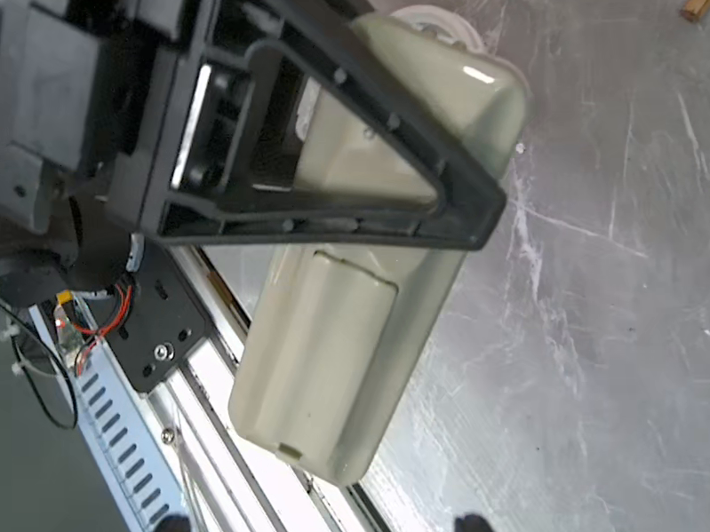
1. Give me the range from the camera to the point at 172,121.
(A) 0.198 metres
(B) 0.124 metres
(B) 0.124 metres
2. Report the point-to-point distance between the point at 172,121 and the point at 216,511.
(A) 0.173 metres
(B) 0.091 metres
(C) 0.329 metres
(C) 0.329 metres
3. Measure how much further back the point at 216,511 is relative to the point at 255,228.
(A) 0.154 metres
(B) 0.258 metres
(B) 0.258 metres
